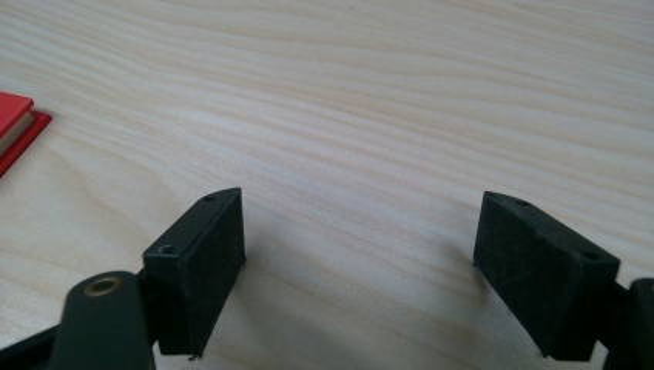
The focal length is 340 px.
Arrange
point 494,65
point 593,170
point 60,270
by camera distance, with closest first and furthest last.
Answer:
1. point 60,270
2. point 593,170
3. point 494,65

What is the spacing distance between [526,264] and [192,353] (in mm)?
71

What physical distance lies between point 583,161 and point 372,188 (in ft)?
0.271

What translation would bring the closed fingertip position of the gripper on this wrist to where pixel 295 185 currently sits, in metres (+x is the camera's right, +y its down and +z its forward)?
(-0.020, -0.006, 0.005)

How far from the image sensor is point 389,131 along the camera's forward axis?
13.1 cm

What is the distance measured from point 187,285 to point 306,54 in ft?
0.398

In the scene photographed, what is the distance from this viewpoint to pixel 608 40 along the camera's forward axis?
6.44 inches

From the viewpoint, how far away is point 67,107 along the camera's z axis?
132 mm

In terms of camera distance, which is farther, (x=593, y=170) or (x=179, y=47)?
(x=179, y=47)

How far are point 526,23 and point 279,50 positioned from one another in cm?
12.6

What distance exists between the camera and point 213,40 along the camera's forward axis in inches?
6.11

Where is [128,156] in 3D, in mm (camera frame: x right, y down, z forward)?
(-72, -10, 121)

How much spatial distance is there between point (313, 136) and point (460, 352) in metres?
0.085

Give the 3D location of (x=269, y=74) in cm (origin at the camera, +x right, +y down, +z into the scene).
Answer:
(-2.5, -4.8, 14.5)

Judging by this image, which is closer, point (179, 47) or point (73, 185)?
point (73, 185)

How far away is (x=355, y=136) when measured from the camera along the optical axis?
0.129 metres

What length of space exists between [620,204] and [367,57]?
0.112 m

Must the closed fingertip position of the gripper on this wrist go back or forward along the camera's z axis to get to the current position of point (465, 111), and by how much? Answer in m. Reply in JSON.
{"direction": "forward", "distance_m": 0.025}

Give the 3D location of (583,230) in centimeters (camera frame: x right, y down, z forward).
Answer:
(8.6, 1.5, 11.1)

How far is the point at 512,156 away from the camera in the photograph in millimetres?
126

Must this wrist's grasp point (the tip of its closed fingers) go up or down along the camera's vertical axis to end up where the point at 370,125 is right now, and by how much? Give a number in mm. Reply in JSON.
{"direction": "up", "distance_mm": 30}

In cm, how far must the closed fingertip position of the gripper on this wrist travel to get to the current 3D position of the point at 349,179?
1.1

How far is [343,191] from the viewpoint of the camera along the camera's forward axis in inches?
4.58

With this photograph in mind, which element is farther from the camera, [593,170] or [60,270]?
[593,170]

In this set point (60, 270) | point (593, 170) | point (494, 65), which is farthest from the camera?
point (494, 65)

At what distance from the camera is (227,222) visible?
0.254 ft

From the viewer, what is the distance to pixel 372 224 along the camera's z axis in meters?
0.111
